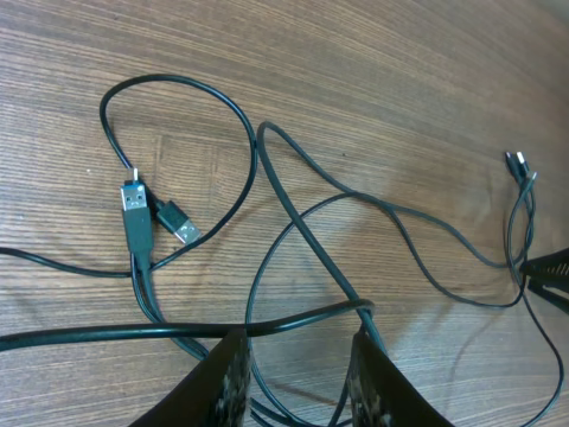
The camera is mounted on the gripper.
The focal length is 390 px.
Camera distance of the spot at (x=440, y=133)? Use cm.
The camera is 37.8 centimeters from the spot at (x=440, y=133).

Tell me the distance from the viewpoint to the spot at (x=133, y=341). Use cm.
22.8 centimeters, roughly.

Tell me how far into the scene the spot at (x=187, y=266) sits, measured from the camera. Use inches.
It's roughly 9.7 inches from the lens.

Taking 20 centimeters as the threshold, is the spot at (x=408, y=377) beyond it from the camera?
Yes.

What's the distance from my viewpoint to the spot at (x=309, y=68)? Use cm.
It's roughly 30.6 centimeters from the lens.

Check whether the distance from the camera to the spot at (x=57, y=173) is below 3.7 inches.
No.

